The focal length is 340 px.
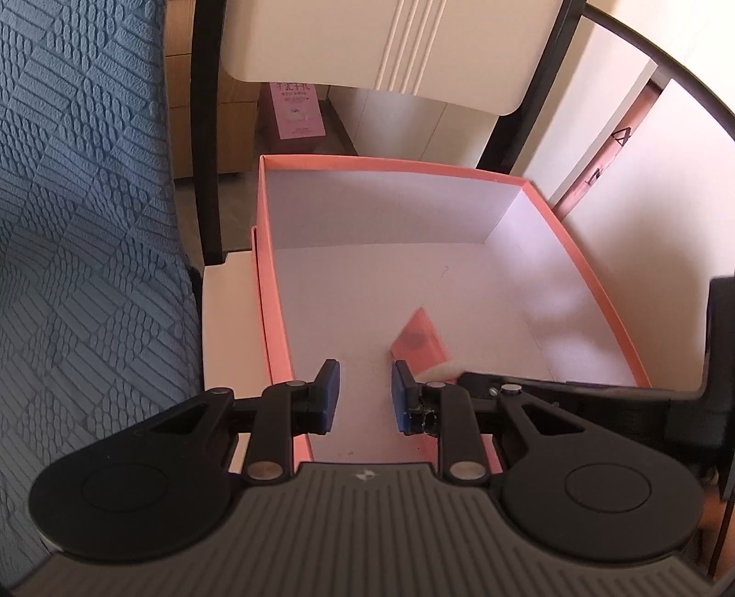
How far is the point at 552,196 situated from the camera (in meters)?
0.388

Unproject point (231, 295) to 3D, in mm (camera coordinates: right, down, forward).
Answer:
(-123, 1, 299)

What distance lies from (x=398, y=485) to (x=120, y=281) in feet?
1.056

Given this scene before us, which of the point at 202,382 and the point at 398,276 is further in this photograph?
the point at 398,276

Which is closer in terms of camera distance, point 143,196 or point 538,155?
point 143,196

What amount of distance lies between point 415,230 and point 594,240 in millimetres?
231

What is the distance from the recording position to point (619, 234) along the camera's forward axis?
1.041ft

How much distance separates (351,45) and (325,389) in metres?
0.216

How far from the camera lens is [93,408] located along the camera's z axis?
0.659ft

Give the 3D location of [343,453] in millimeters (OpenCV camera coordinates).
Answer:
(-16, 119, 236)

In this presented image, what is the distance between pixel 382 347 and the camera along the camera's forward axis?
0.977 ft

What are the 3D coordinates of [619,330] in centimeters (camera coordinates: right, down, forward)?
(23.6, 3.4, 25.1)

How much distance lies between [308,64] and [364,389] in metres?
0.251

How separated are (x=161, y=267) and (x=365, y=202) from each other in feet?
0.663

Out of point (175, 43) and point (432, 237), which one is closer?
point (432, 237)

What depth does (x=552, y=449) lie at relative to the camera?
0.061 m

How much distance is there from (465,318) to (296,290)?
0.171m

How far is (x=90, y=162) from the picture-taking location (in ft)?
0.681

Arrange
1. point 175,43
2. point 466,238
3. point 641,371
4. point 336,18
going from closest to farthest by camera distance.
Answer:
1. point 336,18
2. point 641,371
3. point 466,238
4. point 175,43

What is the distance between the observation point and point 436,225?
0.359 metres

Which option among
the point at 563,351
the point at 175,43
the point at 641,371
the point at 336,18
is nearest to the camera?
the point at 336,18

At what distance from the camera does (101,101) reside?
0.173 metres

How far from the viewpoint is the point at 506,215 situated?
1.264ft
